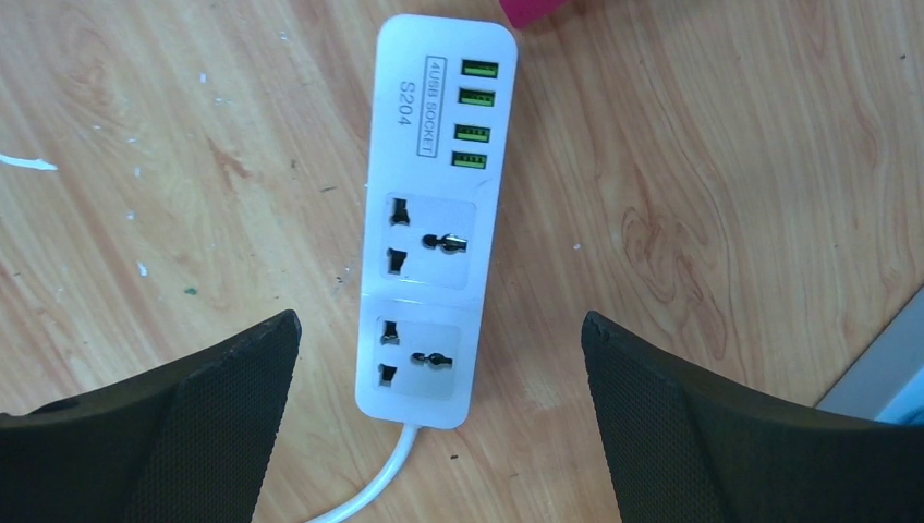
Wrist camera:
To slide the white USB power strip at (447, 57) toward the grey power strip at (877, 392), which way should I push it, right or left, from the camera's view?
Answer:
right
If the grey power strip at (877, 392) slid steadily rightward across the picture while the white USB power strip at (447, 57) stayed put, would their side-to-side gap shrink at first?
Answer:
no
